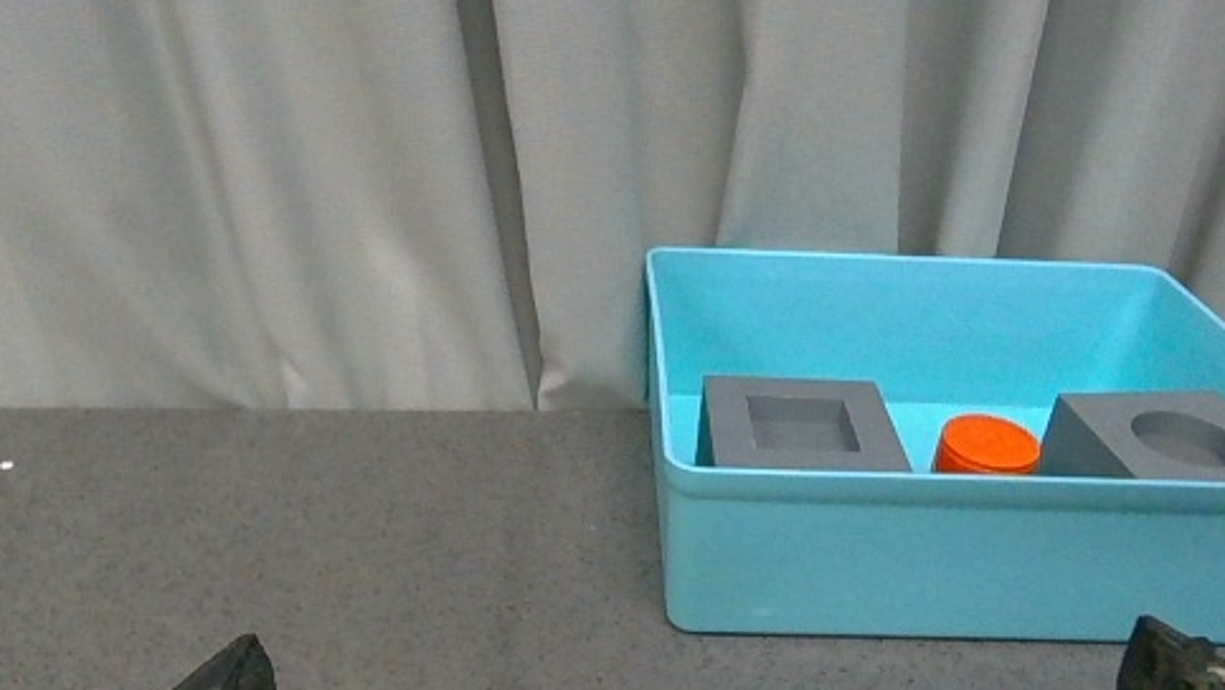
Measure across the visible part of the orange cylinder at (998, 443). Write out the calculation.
Real span ≈ 5.2 cm
Edge pixels: (939, 443), (1038, 443)
Span in pixels = 1038 − 939 = 99 px
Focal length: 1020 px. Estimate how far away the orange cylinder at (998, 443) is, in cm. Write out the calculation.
Depth = focal length × real span / span in pixels = 1020 × 5.2 / 99 = 53.6 cm
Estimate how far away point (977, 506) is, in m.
0.43
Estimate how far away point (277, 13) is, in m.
0.52
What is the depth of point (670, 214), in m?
0.60
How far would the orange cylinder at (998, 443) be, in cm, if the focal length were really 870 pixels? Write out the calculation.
Depth = focal length × real span / span in pixels = 870 × 5.2 / 99 = 45.7 cm
